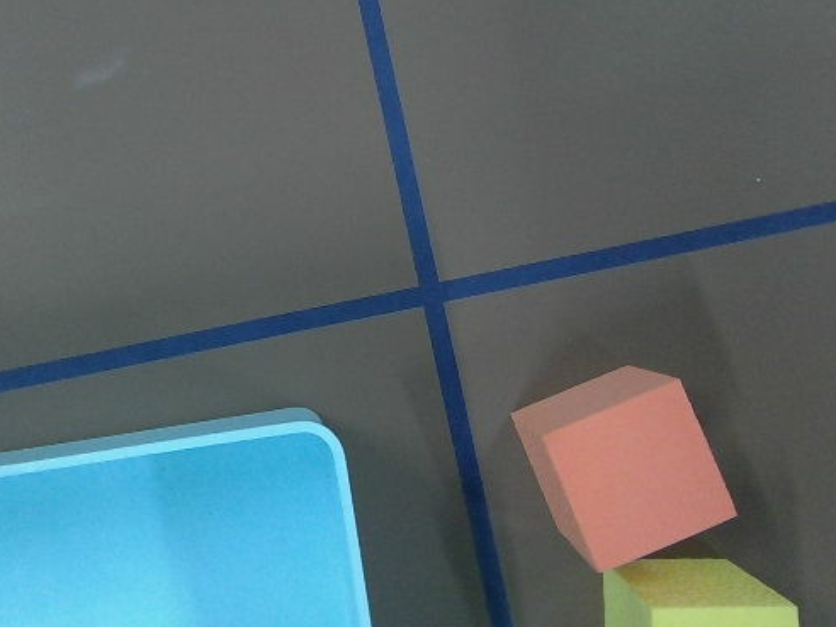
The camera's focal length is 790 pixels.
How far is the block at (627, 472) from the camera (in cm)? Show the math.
Physical span ≈ 7.9 cm
Edge pixels: (588, 380), (659, 548)
Span in the image = √((659 - 588)² + (548 - 380)²) = 182 px
Depth = focal length · physical span / span in the image = 790 · 7.9 / 182 = 34.3 cm
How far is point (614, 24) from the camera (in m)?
0.399
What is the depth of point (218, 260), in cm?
39.8
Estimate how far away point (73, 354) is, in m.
0.397
